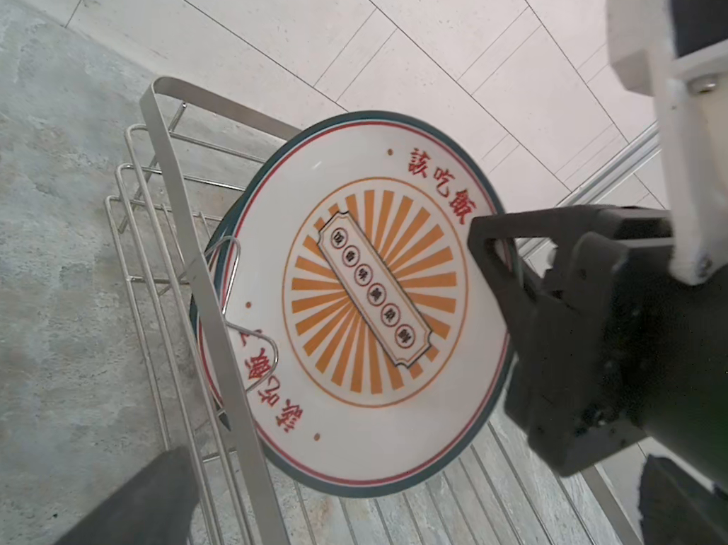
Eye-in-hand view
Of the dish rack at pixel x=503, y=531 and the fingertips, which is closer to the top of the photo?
The fingertips are nearer the top of the photo than the dish rack at pixel x=503, y=531.

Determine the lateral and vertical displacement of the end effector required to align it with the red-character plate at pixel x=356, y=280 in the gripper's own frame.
It's 29 millimetres to the left and 60 millimetres down in the gripper's frame.

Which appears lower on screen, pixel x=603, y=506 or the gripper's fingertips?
In the image, pixel x=603, y=506 appears lower than the gripper's fingertips.

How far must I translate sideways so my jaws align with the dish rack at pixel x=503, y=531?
Best guess: 85 millimetres to the right.

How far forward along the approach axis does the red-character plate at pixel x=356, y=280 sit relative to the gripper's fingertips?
Estimated 149 millimetres.

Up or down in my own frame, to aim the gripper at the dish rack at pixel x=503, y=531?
In the gripper's own frame, pointing straight at the dish rack at pixel x=503, y=531 requires the gripper to move down.

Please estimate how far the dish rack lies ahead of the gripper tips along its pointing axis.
Roughly 204 millimetres ahead of the tips.

